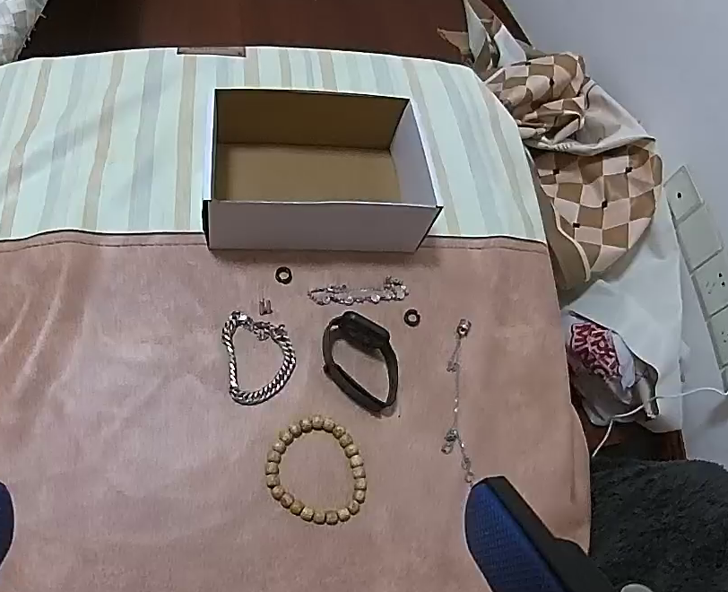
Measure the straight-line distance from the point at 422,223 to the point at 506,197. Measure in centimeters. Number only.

13.7

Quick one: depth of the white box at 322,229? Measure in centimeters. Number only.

41.6

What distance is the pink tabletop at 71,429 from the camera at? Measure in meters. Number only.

0.338

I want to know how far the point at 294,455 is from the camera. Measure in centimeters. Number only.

37.1

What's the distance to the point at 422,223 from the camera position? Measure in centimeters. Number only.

42.7

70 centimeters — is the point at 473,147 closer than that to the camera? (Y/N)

Y

